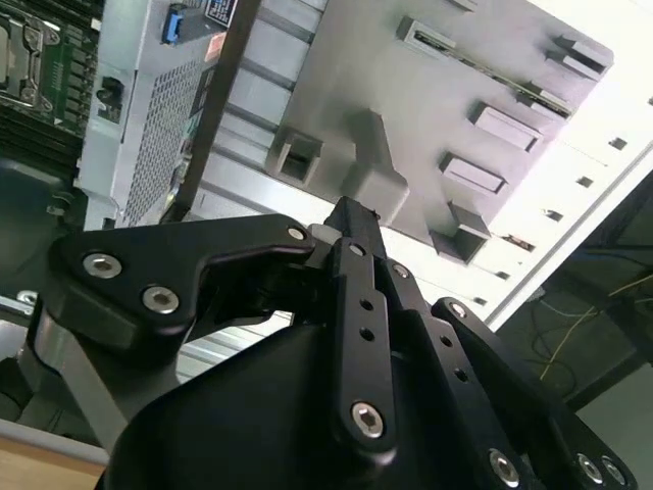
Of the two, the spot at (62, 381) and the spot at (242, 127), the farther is the spot at (242, 127).
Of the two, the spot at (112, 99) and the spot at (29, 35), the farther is the spot at (29, 35).
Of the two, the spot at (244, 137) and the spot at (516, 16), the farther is the spot at (244, 137).
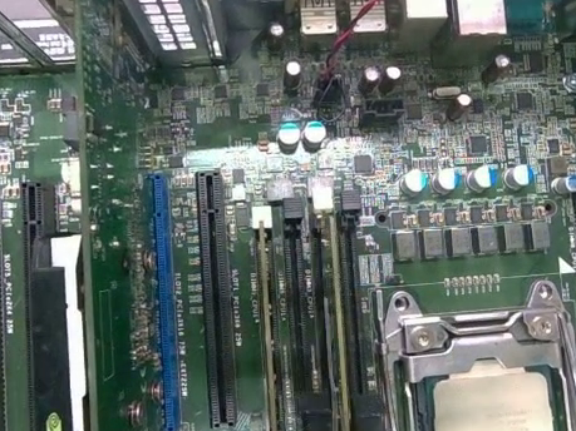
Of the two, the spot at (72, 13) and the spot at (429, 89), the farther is the spot at (429, 89).
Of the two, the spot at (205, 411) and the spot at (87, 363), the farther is the spot at (205, 411).
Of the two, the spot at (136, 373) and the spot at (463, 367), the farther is the spot at (463, 367).
